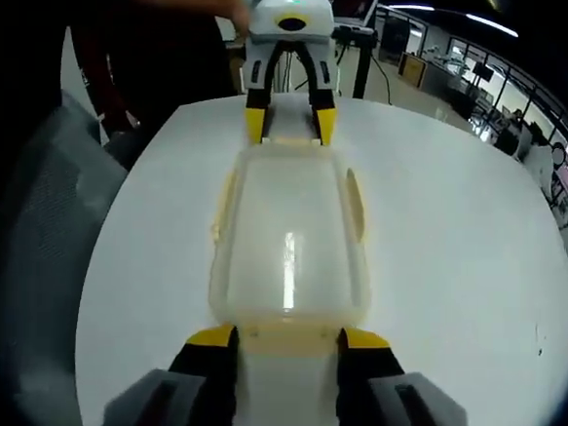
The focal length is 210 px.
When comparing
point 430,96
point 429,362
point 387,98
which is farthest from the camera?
point 430,96

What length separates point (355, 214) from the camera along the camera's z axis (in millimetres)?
169

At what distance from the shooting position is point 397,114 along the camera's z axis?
0.317 meters

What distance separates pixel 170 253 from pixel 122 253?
0.061 meters

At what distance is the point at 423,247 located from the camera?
0.155 metres

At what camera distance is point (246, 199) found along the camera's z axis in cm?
17.9

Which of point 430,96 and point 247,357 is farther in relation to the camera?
point 430,96

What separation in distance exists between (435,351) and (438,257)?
0.086m

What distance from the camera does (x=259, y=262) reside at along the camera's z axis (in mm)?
145

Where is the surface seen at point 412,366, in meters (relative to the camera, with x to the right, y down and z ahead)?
(0.095, 0.110, 0.096)

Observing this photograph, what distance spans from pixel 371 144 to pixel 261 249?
0.198 meters

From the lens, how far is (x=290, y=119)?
27.2 centimetres

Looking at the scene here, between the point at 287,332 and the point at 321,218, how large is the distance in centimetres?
9.4

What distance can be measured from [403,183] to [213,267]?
21.0 centimetres

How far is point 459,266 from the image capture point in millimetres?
141

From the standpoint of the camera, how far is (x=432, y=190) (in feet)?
0.651

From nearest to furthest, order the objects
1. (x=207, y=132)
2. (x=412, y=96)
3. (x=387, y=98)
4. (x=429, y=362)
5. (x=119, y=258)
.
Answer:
(x=429, y=362)
(x=119, y=258)
(x=207, y=132)
(x=387, y=98)
(x=412, y=96)

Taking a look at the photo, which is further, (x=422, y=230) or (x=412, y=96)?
(x=412, y=96)

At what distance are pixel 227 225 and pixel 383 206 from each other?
144 millimetres

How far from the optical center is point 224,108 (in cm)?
30.2

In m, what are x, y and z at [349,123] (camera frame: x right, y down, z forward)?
(0.096, -0.135, 0.272)

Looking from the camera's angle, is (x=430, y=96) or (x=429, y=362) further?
(x=430, y=96)

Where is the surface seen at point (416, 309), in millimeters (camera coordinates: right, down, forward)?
(104, 73, 122)
